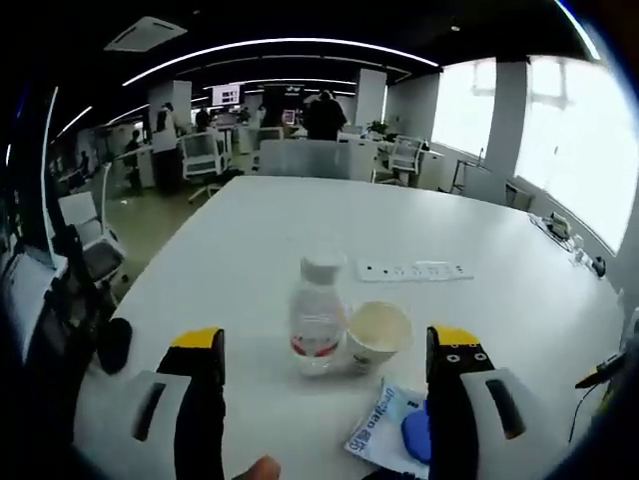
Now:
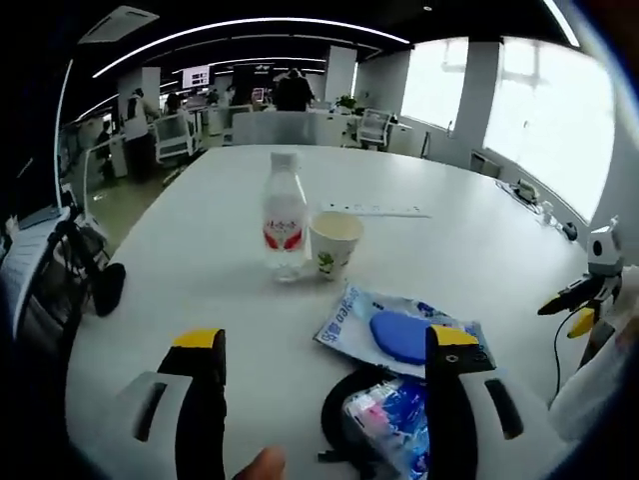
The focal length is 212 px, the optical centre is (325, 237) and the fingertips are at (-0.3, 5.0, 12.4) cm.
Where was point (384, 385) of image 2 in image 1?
out of view
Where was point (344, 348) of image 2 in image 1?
[372, 456]
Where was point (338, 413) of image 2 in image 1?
out of view
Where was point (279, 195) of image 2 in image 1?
[312, 309]
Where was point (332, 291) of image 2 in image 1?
[366, 388]
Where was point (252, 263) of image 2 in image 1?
[278, 344]
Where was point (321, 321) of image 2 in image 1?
[352, 427]
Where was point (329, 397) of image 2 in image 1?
out of view
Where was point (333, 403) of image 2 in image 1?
out of view
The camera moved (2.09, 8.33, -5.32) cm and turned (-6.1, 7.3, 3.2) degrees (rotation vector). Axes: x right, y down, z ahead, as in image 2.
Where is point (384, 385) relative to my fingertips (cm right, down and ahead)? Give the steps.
In image 1: out of view, so can't triangulate
Depth by eye: about 16.2 cm
Right of the camera: about 5.8 cm
Down from the camera: about 14.3 cm
Offset = (right, down, depth) - fingertips = (5.8, 14.3, 16.2) - (-0.3, 5.0, 12.4) = (6.1, 9.3, 3.8) cm
Is that point where the fingertips would close? no
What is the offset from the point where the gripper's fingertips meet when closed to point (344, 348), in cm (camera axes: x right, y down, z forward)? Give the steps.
In image 1: (372, 456)
Lens distortion: too large to triangulate
Depth by eye: about 19.7 cm
Right of the camera: about 2.0 cm
Down from the camera: about 11.5 cm
Offset = (right, down, depth) - fingertips = (2.0, 11.5, 19.7) - (-0.3, 5.0, 12.4) = (2.3, 6.5, 7.3) cm
Is that point where the fingertips would close? no
